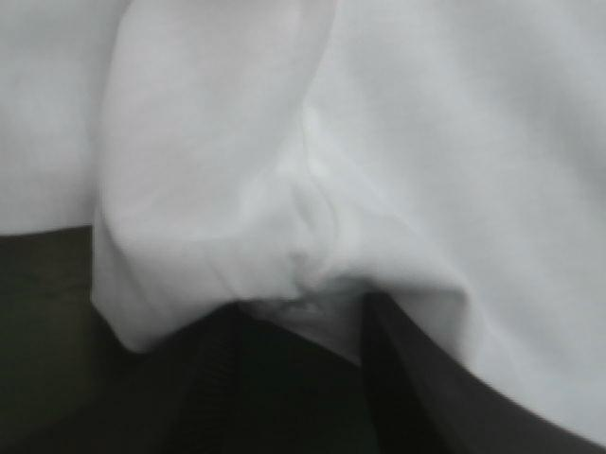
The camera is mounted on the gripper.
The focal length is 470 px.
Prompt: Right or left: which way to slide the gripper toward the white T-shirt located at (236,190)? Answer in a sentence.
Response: Horizontally, the white T-shirt located at (236,190) is offset from the gripper to the left.

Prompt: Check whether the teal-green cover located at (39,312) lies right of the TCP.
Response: No.

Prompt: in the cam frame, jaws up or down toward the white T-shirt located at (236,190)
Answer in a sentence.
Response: As shown by the wrist cam, the gripper reaches the white T-shirt located at (236,190) in aim by moving up.

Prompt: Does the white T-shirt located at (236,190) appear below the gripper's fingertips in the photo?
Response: No.

